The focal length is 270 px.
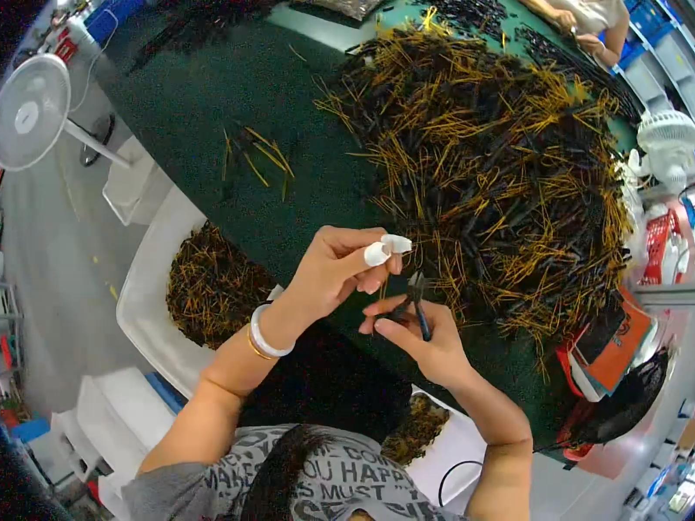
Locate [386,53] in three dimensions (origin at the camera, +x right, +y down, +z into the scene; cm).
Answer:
(5.6, -34.6, 34.3)

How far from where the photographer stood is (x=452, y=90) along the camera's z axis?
0.294m

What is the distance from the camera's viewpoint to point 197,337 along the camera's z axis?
970 millimetres

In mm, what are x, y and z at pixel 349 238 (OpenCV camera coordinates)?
(2, -21, 250)

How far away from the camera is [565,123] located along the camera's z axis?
0.219 m

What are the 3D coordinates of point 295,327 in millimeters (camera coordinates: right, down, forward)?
(-58, 73, 282)

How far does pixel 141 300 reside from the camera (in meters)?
0.750

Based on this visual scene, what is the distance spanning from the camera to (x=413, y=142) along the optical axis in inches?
14.26

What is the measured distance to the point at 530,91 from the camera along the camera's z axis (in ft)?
0.796

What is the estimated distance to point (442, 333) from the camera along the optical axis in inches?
9.97

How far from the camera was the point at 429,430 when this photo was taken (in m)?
0.986

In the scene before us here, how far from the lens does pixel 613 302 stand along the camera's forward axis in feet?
1.056
